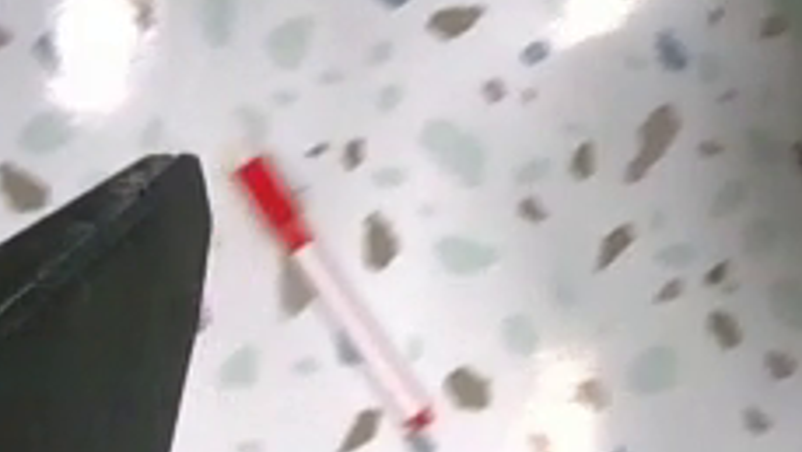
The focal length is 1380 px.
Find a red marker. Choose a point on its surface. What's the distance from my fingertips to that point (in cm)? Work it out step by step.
Where the fingertips would meet: pixel (515, 191), depth ≈ 14.9 cm
Red marker: pixel (257, 176), depth ≈ 45.5 cm
Forward = object depth - fingertip depth = 45.5 - 14.9 = 30.6 cm
Right of the fingertips ≈ -8.8 cm
Down from the fingertips ≈ 3.2 cm
Straight-line distance = √(forward² + right² + down²) = √(30.6² + (-8.8)² + 3.2²) = 32.0 cm
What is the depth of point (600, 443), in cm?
46.3
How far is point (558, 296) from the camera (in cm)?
47.2
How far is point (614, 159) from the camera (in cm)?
48.7
